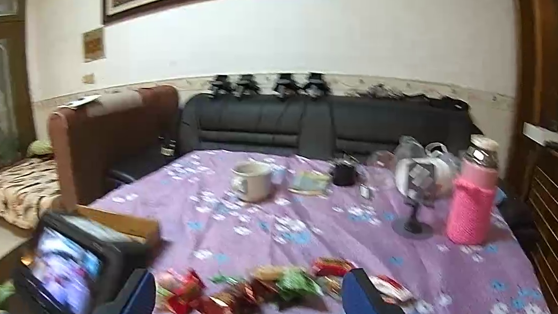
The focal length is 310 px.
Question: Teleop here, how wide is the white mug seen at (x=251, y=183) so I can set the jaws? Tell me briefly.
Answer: 8.2 cm or so.

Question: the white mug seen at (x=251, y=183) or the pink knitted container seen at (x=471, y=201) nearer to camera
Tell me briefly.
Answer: The pink knitted container is closer to the camera.

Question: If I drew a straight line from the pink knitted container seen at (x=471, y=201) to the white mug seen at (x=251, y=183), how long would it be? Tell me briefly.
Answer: About 41.3 cm, straight-line.

